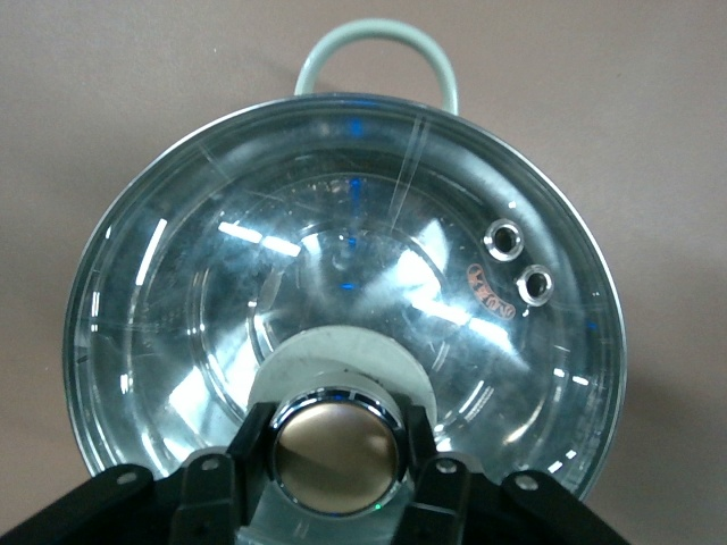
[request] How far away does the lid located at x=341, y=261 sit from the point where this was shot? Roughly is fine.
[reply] The depth is 0.21 meters.
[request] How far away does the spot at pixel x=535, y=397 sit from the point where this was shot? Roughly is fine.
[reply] The depth is 0.20 meters.
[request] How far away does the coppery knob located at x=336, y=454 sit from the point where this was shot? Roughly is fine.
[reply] The depth is 0.13 meters.
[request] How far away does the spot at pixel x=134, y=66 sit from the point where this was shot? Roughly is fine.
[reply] The depth is 0.29 meters.
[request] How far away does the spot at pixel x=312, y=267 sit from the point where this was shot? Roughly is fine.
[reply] The depth is 0.21 meters.
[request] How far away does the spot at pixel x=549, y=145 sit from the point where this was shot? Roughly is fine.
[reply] The depth is 0.31 meters.
